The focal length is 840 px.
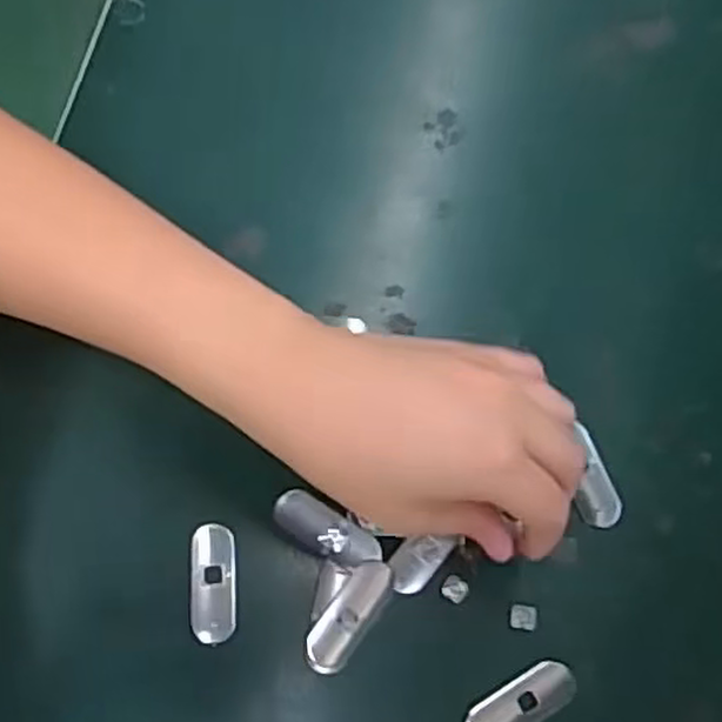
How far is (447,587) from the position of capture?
14.21 inches

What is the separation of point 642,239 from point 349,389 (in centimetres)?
20.0

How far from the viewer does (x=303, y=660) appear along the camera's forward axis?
34.1 centimetres

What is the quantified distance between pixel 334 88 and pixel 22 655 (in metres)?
0.30

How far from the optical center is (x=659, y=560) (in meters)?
0.38

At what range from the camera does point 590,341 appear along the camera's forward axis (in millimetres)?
408

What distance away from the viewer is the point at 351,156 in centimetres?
42.8

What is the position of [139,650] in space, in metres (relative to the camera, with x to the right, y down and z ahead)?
(-0.094, 0.123, 0.334)

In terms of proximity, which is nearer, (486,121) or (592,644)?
(592,644)

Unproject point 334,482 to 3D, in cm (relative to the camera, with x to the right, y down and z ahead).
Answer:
(-1.0, 4.4, 30.0)

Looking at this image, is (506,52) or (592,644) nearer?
(592,644)

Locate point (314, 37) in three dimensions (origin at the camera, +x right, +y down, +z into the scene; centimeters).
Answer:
(-2.6, -15.7, 44.7)

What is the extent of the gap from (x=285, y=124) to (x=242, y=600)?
0.758 ft

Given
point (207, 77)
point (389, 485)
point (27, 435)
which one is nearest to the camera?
point (389, 485)

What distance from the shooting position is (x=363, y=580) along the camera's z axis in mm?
356

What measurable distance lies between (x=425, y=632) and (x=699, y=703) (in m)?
0.12

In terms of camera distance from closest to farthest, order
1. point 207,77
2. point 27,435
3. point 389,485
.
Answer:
point 389,485, point 27,435, point 207,77

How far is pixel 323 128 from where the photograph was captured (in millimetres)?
430

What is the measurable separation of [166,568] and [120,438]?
0.06 m

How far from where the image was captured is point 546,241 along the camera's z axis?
0.42 metres

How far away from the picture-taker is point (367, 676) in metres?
0.34

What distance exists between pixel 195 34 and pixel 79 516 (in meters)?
0.25

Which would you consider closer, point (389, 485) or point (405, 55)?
point (389, 485)
